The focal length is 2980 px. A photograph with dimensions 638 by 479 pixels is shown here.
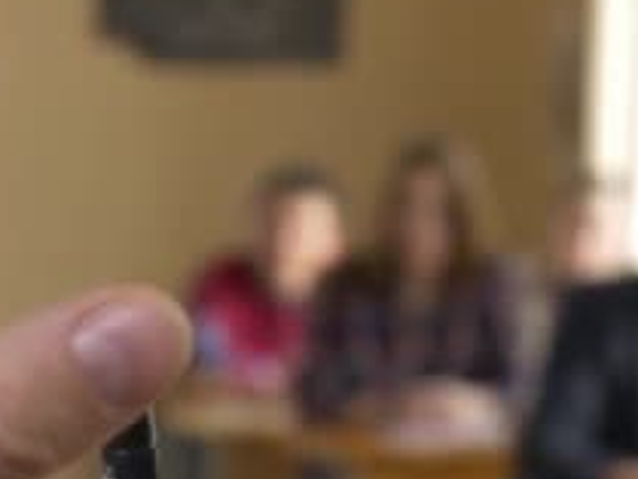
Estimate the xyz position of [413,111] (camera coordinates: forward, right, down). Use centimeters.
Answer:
(987, 31, -42)

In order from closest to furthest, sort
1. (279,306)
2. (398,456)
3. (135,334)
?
(135,334)
(398,456)
(279,306)

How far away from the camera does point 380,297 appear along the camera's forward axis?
7.26 metres

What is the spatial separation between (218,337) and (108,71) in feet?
4.71

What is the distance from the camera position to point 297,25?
9.80 metres

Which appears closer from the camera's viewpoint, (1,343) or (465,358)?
(1,343)

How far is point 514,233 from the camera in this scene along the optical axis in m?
9.95

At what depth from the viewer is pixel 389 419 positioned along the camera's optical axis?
268 inches

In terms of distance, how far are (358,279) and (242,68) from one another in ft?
8.30

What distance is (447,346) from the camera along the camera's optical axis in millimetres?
7210

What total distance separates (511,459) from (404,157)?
1617mm

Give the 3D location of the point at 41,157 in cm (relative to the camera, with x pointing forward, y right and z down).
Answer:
(945, -88, -26)

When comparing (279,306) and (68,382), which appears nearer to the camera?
(68,382)

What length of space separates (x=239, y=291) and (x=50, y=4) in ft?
4.60

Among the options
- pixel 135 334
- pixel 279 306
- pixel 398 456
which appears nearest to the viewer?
pixel 135 334

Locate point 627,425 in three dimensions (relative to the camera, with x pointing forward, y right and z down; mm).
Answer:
(5630, 585, 353)

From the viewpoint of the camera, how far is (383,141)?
986 cm

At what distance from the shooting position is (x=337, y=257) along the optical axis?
783cm

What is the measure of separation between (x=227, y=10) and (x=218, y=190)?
590mm

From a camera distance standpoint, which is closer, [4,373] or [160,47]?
[4,373]

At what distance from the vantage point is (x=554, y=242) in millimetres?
7979

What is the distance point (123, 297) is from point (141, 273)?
904cm

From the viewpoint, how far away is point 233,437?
708 centimetres
